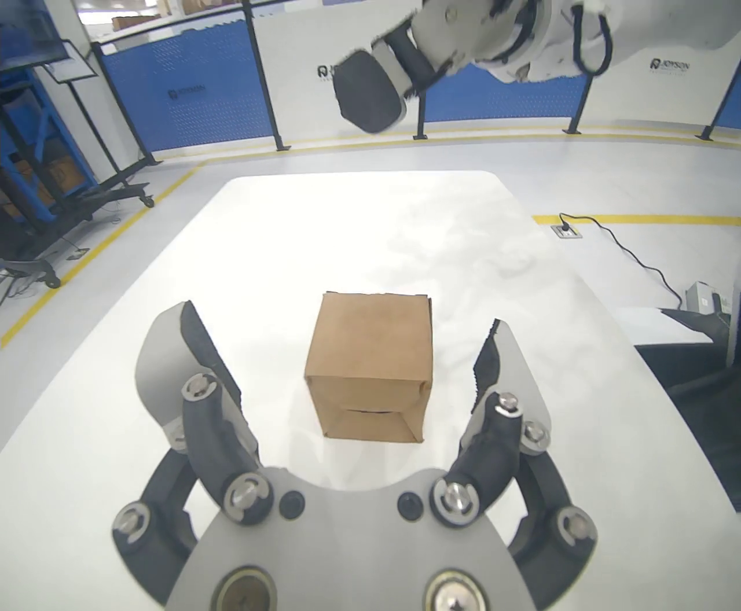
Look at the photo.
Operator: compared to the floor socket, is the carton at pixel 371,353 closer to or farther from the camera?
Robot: closer
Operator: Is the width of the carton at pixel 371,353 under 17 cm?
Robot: yes
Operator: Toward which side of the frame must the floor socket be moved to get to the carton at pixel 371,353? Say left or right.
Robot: left
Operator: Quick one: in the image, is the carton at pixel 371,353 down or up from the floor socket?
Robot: down
